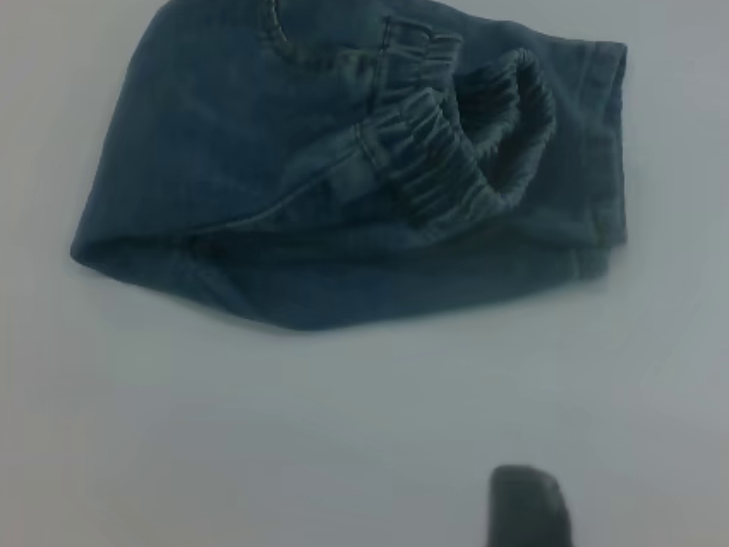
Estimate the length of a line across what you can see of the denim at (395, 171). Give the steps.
Physical size ≈ 30.4 cm
Opposite edges: (119, 101), (624, 229)
Size in pixels = √((624 − 119)² + (229 − 101)²) = 521 px
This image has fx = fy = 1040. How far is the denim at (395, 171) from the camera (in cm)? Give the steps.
Distance from the camera = focal length × physical size / size in pixels = 1040 × 30.4 / 521 = 60.7 cm
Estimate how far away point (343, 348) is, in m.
0.545
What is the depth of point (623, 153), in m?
0.627
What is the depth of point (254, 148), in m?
0.589
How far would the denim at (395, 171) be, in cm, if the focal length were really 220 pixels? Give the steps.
Distance from the camera = focal length × physical size / size in pixels = 220 × 30.4 / 521 = 12.8 cm
